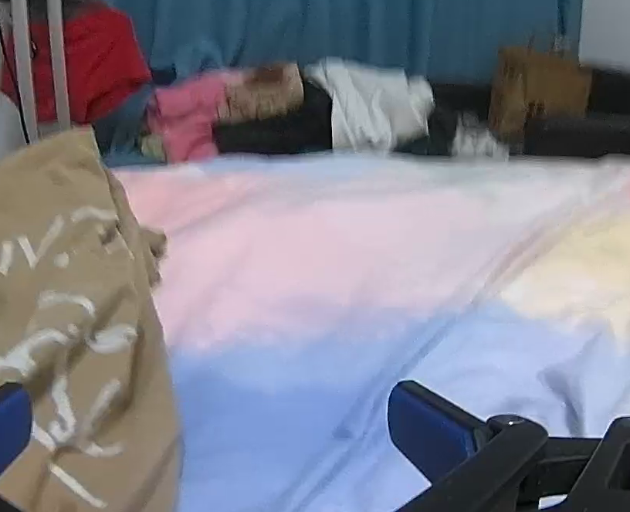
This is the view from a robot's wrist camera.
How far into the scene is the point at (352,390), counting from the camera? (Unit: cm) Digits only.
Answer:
28.8
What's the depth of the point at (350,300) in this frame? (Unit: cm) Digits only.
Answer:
37.2
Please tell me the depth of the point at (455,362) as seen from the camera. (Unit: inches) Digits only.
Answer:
12.4
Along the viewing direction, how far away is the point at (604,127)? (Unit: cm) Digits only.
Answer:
113.6
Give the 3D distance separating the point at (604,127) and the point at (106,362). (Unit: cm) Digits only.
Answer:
120.1
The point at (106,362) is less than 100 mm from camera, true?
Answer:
nope
